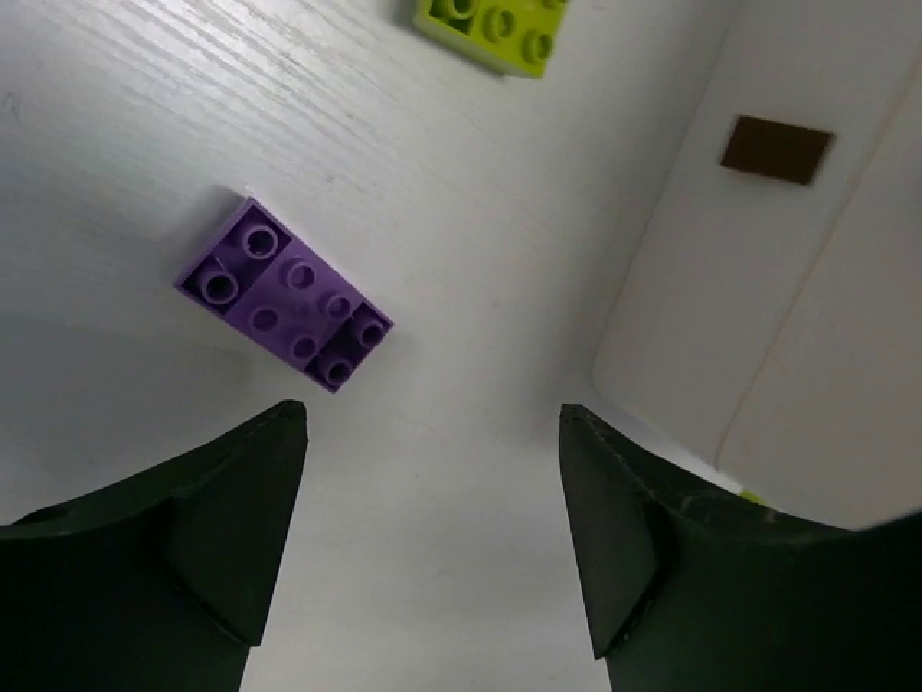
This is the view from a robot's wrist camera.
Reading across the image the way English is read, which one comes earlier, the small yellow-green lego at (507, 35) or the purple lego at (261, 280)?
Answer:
the purple lego
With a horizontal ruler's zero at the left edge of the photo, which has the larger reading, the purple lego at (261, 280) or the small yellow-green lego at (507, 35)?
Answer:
the small yellow-green lego
